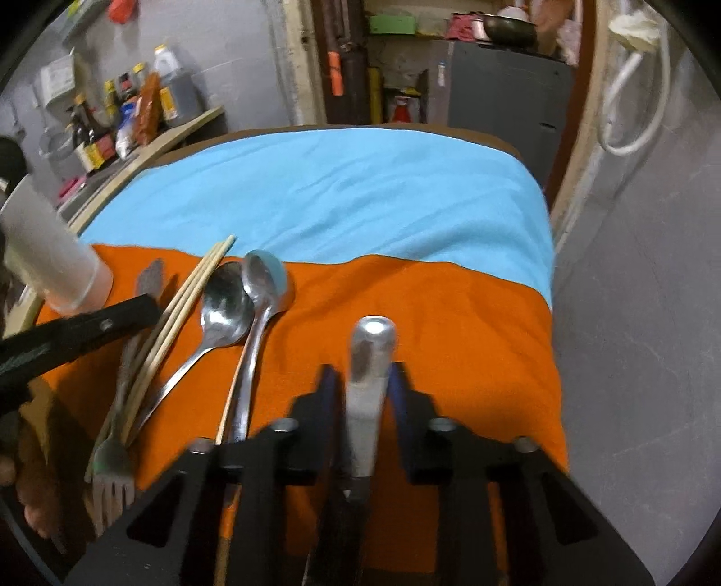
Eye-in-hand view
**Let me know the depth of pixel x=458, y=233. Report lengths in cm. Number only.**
15.7

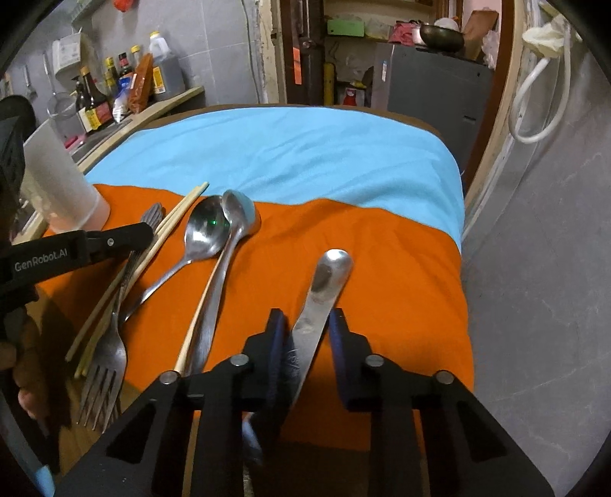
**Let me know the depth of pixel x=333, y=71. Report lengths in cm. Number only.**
118.8

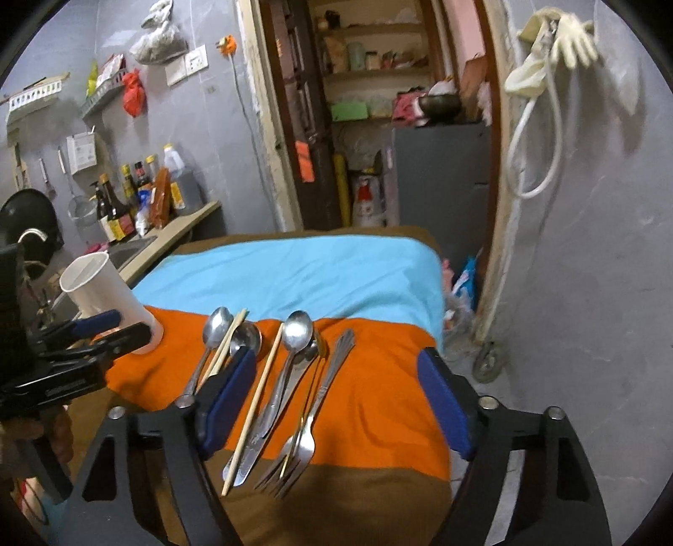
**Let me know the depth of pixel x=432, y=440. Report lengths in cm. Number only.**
16.3

